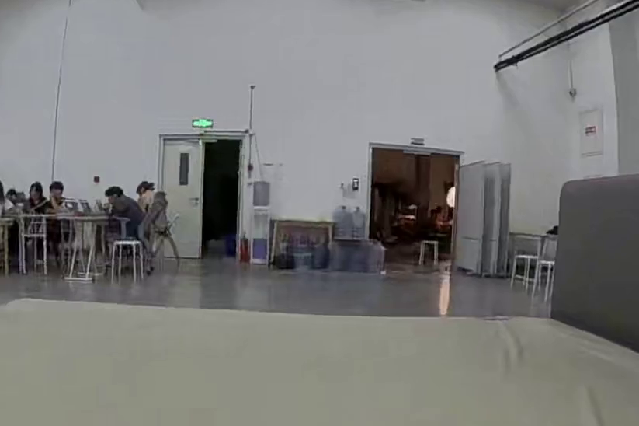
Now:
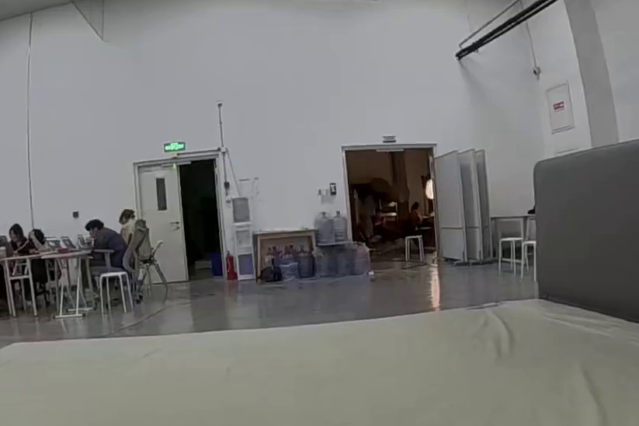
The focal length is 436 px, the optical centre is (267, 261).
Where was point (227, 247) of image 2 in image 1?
[244, 229]
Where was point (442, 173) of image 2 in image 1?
[466, 182]
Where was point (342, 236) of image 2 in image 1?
[358, 232]
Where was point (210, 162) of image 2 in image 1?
[236, 142]
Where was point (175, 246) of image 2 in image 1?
[192, 222]
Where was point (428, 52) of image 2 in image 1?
[466, 60]
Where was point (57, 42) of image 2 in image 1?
[97, 6]
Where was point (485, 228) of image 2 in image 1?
[502, 243]
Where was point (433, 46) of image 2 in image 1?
[472, 54]
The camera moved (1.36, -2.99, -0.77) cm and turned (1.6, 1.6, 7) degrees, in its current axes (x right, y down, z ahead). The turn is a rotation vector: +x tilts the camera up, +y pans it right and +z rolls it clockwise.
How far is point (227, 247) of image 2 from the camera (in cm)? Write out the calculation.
In image 1: (244, 229)
Lens distortion: small
Corrected for the turn = (244, 229) rotated by (-1.6, -1.6, -7) degrees = (229, 245)
Shift in x = 229 − 227 = 2 px, too small to triangulate
Estimated depth ≈ 741.1 cm
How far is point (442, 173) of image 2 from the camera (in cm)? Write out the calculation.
In image 1: (466, 182)
Lens distortion: too large to triangulate
Estimated depth ≈ 707.0 cm
